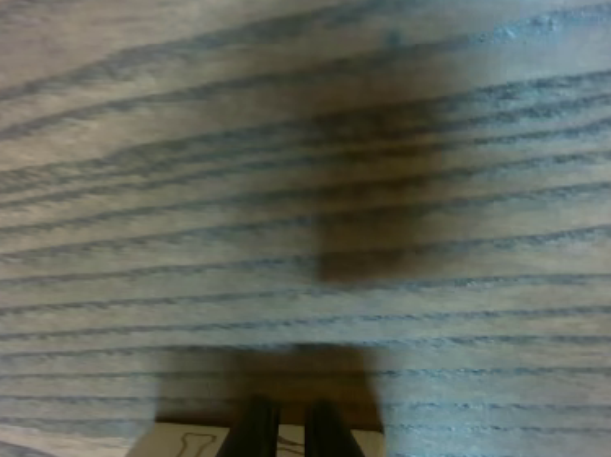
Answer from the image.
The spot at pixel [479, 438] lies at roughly 123 millimetres from the camera.
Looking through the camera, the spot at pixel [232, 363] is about 131 millimetres away.
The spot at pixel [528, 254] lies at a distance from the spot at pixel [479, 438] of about 46 millimetres.
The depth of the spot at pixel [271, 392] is 131 millimetres.
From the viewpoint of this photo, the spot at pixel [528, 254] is 111 millimetres away.
